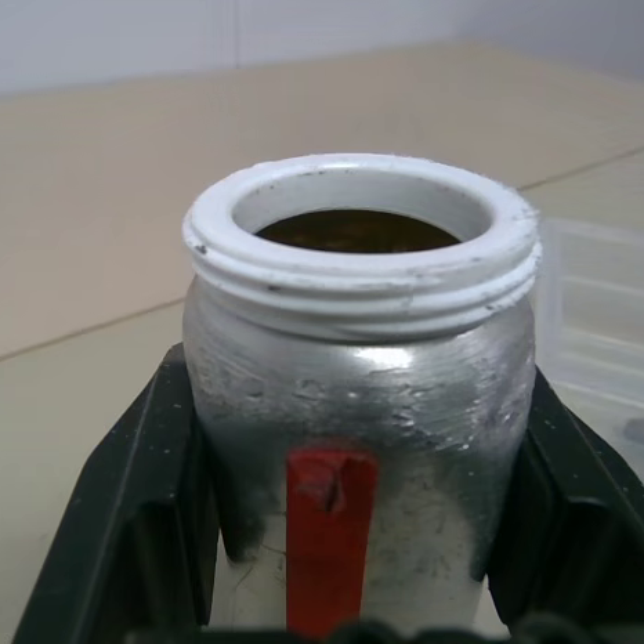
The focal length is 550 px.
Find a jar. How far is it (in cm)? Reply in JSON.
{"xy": [355, 395], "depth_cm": 5.5}
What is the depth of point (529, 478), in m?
0.064
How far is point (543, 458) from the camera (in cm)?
6.3
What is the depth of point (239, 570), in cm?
7.4
